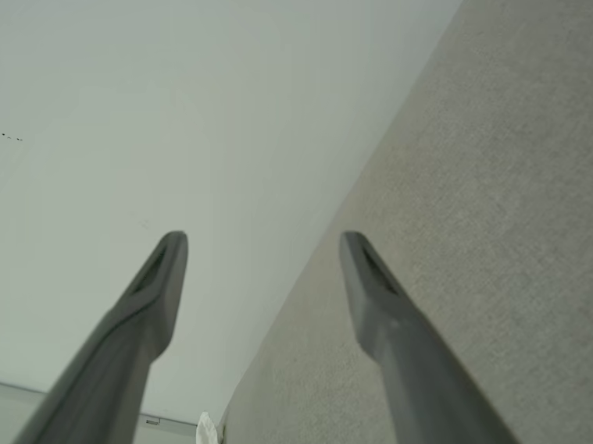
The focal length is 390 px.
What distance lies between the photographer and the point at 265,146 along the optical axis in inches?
24.86

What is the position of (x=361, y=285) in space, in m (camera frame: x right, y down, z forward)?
(0.015, 0.014, 0.089)

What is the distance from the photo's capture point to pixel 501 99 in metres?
0.261

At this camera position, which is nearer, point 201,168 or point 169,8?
point 169,8

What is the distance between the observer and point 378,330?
0.272 feet

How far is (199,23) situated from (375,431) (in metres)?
0.537

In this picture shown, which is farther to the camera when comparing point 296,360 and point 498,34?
point 296,360

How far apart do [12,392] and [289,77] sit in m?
1.122

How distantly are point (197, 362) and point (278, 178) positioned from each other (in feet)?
1.837

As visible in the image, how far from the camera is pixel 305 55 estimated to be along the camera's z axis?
1.833 feet

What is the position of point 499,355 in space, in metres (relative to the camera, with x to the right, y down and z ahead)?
(0.102, 0.067, 0.200)

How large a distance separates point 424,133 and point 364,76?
0.908 ft

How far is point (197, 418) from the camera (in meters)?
1.091

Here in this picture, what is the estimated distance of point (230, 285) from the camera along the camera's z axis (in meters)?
0.800

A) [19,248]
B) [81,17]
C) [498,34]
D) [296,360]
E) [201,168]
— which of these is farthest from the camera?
[19,248]

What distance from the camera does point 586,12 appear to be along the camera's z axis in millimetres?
220

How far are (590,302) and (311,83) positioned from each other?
1.603 ft

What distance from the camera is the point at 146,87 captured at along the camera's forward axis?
1.877 feet

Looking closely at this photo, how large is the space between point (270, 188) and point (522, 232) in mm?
497

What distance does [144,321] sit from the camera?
0.077 meters

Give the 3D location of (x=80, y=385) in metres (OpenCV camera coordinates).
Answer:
(-0.037, 0.028, 0.061)

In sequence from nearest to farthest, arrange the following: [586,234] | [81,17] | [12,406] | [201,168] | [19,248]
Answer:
1. [586,234]
2. [81,17]
3. [201,168]
4. [19,248]
5. [12,406]

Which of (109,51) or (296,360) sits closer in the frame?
(296,360)
